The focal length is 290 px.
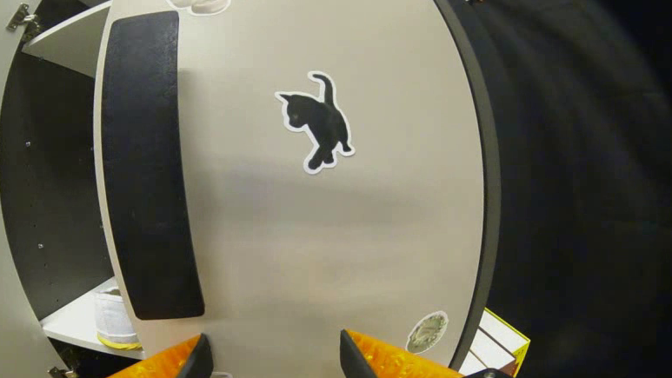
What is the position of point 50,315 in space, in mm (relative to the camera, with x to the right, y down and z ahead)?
(-374, 196, 181)

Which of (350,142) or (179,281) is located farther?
(350,142)

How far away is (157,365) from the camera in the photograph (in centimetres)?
8.1

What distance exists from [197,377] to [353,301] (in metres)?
0.103

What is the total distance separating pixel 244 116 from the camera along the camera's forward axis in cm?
13.1

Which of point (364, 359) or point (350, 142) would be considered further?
point (350, 142)

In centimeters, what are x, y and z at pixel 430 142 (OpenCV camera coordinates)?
(6.3, -3.4, 17.1)

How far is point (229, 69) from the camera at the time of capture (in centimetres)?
12.7

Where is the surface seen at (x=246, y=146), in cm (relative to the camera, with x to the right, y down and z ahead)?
(-4.4, -2.5, 13.2)

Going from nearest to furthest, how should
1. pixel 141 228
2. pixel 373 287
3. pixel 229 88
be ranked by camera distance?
pixel 141 228 < pixel 229 88 < pixel 373 287

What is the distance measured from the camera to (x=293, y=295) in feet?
0.468

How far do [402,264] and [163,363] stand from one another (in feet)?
0.490

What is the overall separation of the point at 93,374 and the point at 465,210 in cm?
55.5

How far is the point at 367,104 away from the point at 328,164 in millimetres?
48

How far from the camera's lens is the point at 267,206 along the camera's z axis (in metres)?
0.136

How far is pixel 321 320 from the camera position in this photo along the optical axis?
5.89 inches

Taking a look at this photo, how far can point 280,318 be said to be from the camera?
141 mm

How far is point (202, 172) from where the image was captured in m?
0.124

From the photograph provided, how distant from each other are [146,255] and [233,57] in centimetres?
12.4

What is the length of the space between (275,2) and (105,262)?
1.724 feet

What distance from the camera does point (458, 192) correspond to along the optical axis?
182 millimetres

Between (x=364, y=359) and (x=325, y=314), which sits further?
(x=325, y=314)

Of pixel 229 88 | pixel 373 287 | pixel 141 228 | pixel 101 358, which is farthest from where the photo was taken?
pixel 101 358
